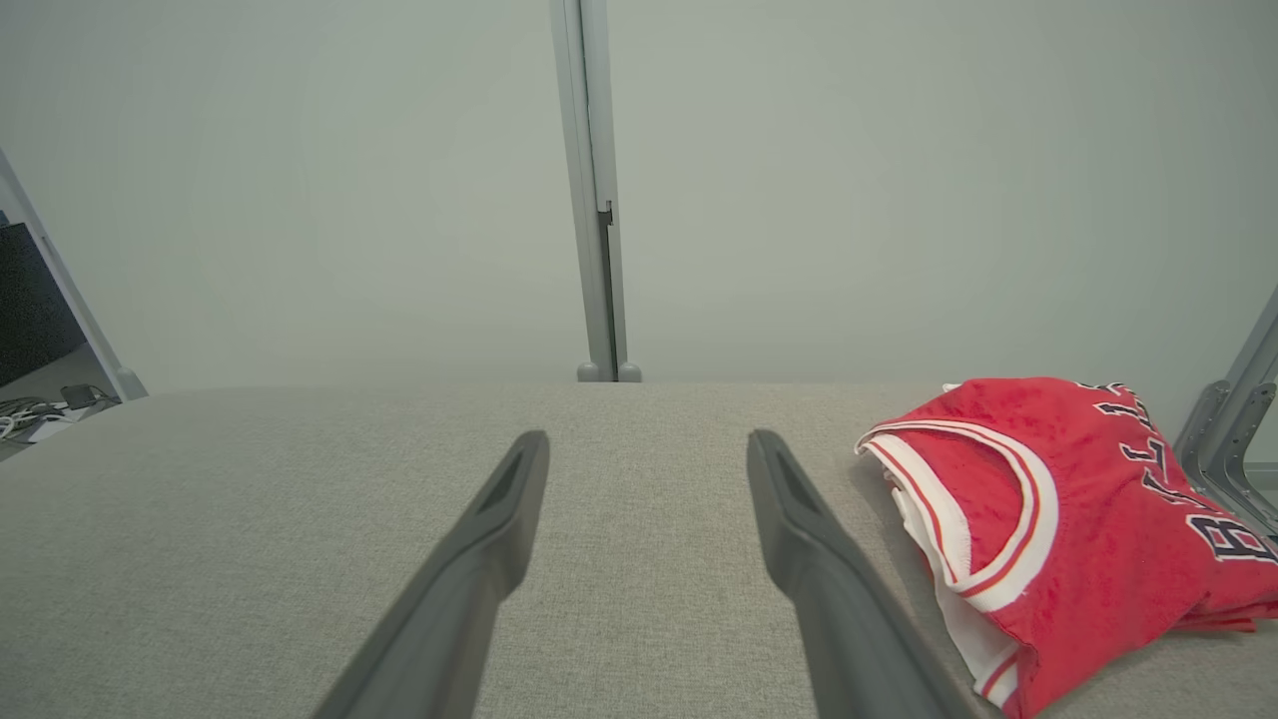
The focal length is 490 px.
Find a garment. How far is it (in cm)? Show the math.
Location: (1084, 557)
Opposite edges: (1008, 380), (1138, 647)
Size in pixels = √((1138 − 1008)² + (647 − 380)²) = 297 px
Real size ≈ 16.1 cm
Depth = focal length × real size ÷ size in pixels = 490 × 16.1 ÷ 297 = 26.6 cm
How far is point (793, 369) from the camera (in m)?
0.816
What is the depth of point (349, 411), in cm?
49.5
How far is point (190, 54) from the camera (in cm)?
69.2
